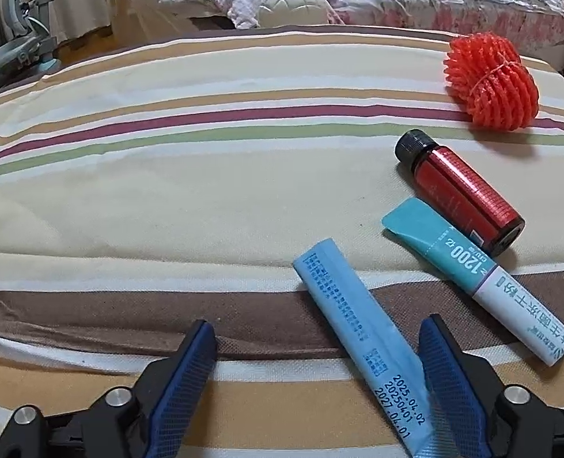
[request] depth from camera for the spot at pixel (145,324)
[reply] Measured from the camera, the spot at pixel (145,324) is 12.6cm away.
[request] Any idea how far the spot at pixel (101,223) is from the spot at pixel (318,397)?
[reply] The spot at pixel (101,223) and the spot at pixel (318,397) are 12.6cm apart.
[request] Tell me the distance from the camera to the spot at pixel (449,67).
[reply] The range from the camera to the spot at pixel (449,67) is 20.5cm.
[request] Checking: how far is the spot at pixel (74,270) from my camera right now?
[reply] Measured from the camera, the spot at pixel (74,270) is 14.2cm away.
[request] So how far away from us is the spot at pixel (318,397) in this picture?
[reply] The image puts the spot at pixel (318,397) at a depth of 10.7cm.
